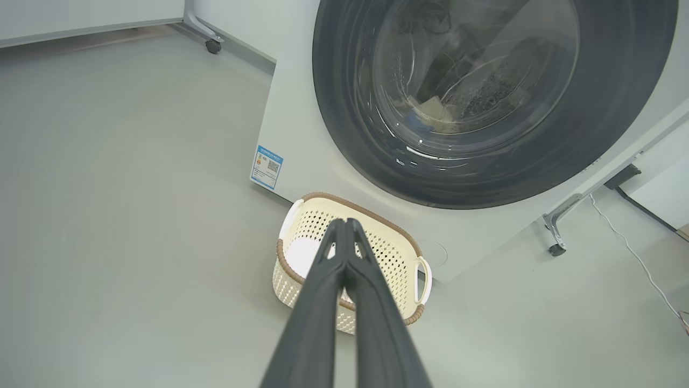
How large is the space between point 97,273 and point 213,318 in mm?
215

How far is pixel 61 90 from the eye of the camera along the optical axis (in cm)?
68.7

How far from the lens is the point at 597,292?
106.0 centimetres

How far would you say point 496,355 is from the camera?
0.635 meters

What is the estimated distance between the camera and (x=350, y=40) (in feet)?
1.375

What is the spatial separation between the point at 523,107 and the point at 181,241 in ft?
2.291

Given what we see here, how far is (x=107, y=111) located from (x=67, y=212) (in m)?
0.357

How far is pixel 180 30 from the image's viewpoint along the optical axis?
1231mm

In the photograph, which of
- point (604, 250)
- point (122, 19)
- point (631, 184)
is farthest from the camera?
point (631, 184)

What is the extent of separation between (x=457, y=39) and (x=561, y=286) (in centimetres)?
104.5

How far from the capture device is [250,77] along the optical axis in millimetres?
1171

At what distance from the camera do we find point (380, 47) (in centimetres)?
44.4

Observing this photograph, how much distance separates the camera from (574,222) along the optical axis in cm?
151.2

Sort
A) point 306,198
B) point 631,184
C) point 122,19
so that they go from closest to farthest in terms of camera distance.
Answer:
point 306,198
point 122,19
point 631,184

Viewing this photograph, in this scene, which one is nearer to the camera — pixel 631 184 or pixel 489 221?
pixel 489 221

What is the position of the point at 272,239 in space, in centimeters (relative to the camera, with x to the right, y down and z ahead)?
(-16.7, 12.4, 62.2)

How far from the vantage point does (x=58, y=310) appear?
15.04 inches

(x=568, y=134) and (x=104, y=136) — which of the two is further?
(x=104, y=136)

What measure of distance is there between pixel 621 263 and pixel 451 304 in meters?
1.469

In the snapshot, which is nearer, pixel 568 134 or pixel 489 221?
pixel 568 134

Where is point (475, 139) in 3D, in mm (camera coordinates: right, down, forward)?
(254, -92, 505)

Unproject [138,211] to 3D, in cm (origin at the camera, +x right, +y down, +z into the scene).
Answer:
(-43.3, 5.1, 54.4)

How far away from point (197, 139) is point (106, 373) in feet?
1.910
